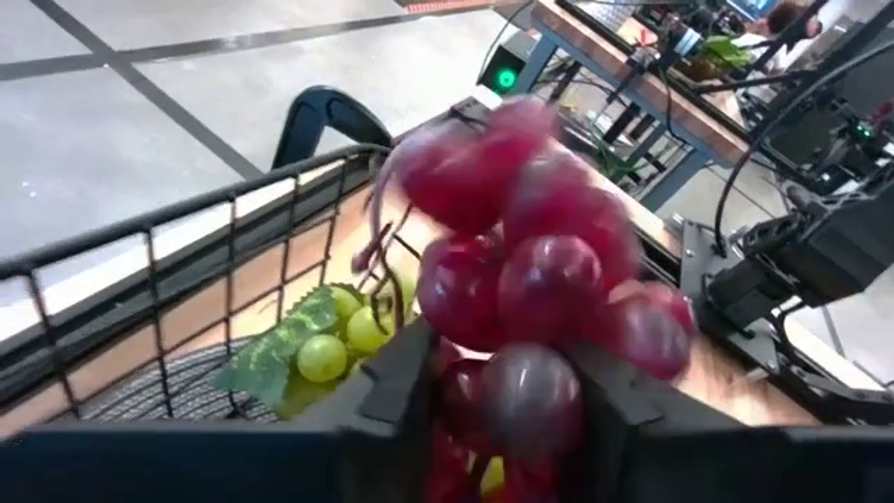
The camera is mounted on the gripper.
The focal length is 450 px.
> Horizontal and vertical move so the jaws point at the green fruit at [324, 354] in millimetres? Digits only. Positive means right and up.
[-53, -29]
> Along the line the hand is pointing, how far ahead of the fingertips does the green fruit at [324, 354] lie in millimetres? Digits only.
37
